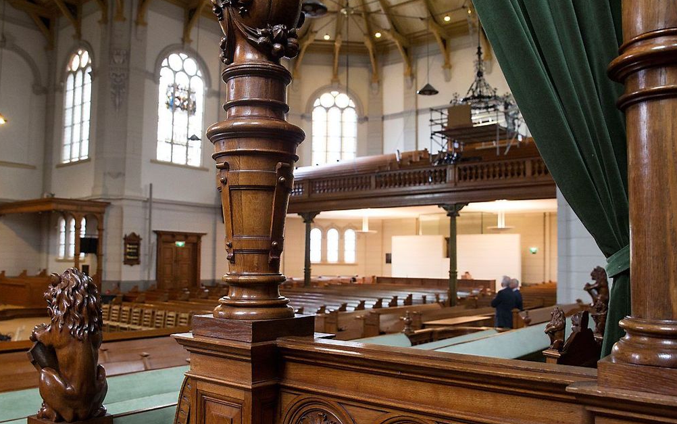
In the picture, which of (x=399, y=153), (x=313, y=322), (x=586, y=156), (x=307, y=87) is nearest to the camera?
(x=586, y=156)

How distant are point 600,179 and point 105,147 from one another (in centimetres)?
1673

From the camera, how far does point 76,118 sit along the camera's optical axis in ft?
58.5

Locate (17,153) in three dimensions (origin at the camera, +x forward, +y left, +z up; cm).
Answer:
(1779, 960, 174)

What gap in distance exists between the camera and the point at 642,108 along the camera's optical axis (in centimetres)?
131

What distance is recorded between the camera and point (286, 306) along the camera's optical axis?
6.89 ft

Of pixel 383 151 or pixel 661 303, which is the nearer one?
pixel 661 303

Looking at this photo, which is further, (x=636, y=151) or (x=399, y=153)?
(x=399, y=153)

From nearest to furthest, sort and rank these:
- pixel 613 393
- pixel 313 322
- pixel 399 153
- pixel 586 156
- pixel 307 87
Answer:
pixel 613 393, pixel 586 156, pixel 313 322, pixel 399 153, pixel 307 87

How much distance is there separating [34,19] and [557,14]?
66.0ft

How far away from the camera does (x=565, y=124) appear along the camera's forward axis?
1.64 metres

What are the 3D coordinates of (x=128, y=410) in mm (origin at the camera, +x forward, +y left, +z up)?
(2696, 950, -900)

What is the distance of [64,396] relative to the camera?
2.32 m

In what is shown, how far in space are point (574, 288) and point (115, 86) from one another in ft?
44.1

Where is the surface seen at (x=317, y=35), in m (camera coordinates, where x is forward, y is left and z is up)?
(21.13, 0.73, 6.25)

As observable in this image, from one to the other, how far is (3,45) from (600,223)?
19.6 metres

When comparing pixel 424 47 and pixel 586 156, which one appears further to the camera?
pixel 424 47

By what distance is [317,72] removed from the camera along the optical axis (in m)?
21.6

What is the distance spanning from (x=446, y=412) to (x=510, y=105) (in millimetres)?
14450

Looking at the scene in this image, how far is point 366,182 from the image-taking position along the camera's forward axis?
15027 mm

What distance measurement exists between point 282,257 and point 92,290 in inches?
718

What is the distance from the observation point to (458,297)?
545 inches

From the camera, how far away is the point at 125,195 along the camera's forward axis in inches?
650
